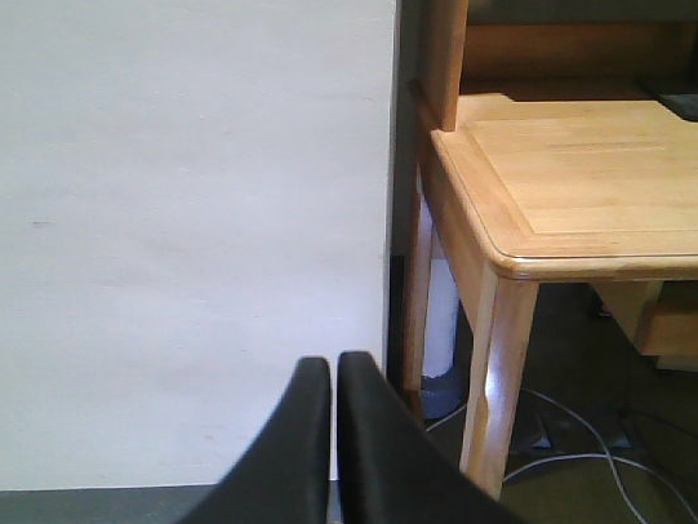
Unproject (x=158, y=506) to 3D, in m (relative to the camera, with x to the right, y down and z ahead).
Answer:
(-0.323, 0.413, 1.096)

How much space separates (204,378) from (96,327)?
0.572ft

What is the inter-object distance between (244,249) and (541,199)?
1.308 ft

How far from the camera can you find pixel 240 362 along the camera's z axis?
952 mm

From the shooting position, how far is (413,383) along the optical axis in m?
1.27

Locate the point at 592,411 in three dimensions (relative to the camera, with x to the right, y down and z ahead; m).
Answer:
(0.523, 0.319, 1.412)

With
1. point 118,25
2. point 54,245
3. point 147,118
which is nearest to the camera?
point 118,25

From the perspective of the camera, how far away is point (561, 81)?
0.95 m

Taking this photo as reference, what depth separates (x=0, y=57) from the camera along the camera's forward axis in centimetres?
69.9

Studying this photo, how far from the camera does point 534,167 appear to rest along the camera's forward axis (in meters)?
0.69

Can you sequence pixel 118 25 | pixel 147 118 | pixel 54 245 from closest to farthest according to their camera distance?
1. pixel 118 25
2. pixel 147 118
3. pixel 54 245

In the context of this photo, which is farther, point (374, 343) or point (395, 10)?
point (374, 343)

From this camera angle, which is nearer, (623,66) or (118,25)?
(118,25)

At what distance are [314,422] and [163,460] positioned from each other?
3.431 feet

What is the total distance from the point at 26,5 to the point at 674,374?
1.47m

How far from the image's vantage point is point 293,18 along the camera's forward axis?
69.7 centimetres

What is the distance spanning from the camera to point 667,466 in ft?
4.23

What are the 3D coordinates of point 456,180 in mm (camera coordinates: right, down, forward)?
(113, -87, 676)

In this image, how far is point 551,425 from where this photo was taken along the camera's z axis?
1377 mm

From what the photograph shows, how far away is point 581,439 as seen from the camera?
52.97 inches

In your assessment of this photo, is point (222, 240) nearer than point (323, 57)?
No

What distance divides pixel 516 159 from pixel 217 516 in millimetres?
683

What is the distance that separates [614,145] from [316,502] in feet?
2.46
